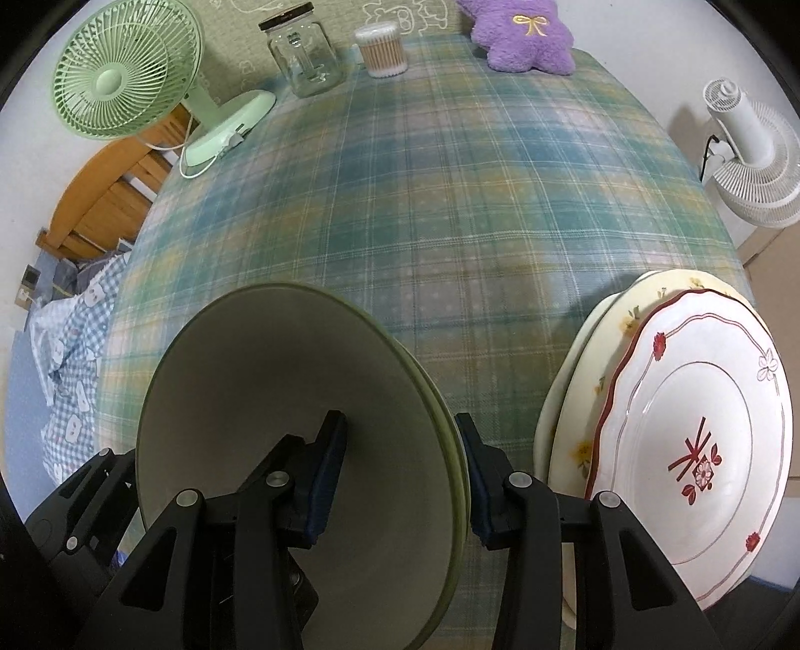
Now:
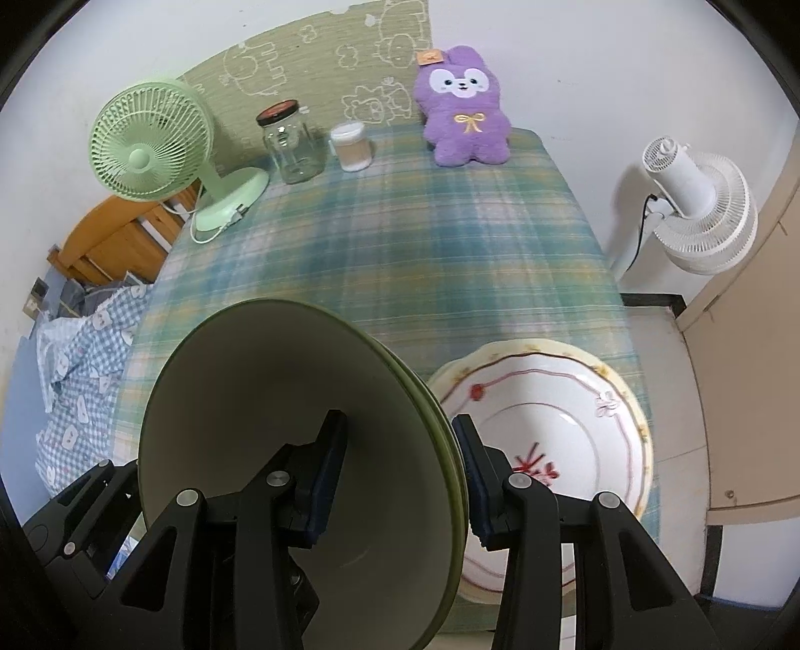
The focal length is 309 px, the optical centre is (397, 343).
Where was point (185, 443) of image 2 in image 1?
on the gripper
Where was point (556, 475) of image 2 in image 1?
[720, 461]
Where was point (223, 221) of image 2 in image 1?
[218, 148]
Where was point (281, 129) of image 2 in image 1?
[291, 30]
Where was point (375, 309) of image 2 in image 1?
[452, 223]
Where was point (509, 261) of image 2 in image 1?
[616, 174]
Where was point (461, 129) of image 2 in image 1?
[522, 31]
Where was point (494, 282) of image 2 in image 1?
[607, 196]
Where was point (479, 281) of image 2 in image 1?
[589, 193]
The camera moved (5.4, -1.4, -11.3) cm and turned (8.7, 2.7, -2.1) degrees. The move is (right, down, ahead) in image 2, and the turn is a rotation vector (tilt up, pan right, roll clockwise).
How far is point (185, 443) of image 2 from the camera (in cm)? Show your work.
Match in image 1: it moves with the camera, so can't triangulate
Depth by eye ~ 10.5 cm
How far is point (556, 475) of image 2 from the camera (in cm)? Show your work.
Match in image 1: (720, 461)
Lens distortion: too large to triangulate
Depth by eye ~ 19.9 cm
